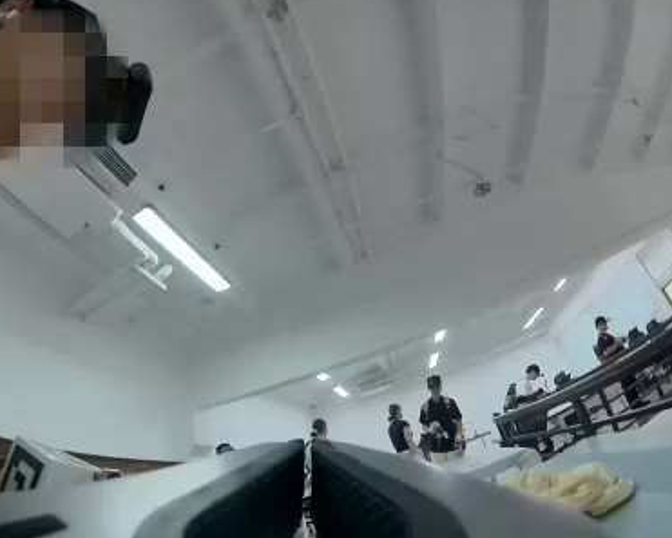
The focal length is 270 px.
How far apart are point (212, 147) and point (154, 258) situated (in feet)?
3.67

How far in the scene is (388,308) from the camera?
3.51 m

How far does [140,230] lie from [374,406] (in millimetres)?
5575

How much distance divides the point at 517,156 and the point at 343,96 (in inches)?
112.17

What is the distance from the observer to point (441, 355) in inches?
233.28

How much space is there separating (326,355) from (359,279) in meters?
1.14

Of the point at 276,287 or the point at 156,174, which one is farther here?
the point at 276,287

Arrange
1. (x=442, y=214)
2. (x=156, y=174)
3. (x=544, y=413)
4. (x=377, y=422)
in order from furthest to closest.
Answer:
(x=377, y=422), (x=442, y=214), (x=544, y=413), (x=156, y=174)

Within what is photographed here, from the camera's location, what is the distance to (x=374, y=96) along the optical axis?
100.93 inches

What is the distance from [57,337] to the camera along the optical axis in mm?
1929

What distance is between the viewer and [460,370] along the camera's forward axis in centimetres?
581.9

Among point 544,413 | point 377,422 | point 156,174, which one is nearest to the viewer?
point 156,174

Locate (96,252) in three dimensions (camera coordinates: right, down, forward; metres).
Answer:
(-2.511, -0.259, 2.322)

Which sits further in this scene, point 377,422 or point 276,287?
point 377,422

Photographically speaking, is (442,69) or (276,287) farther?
(276,287)

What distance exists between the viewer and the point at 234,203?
277.1 centimetres

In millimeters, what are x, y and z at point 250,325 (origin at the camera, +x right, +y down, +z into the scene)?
(-1249, 812, 3838)

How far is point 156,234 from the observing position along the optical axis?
2001 millimetres

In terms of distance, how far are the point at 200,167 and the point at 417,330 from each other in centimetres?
298.5

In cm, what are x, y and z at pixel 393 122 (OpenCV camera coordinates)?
(62.6, -156.8, 281.6)

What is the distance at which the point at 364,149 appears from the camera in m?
2.93

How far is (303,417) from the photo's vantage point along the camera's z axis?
6087 mm

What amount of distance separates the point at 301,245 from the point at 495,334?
497.9 centimetres
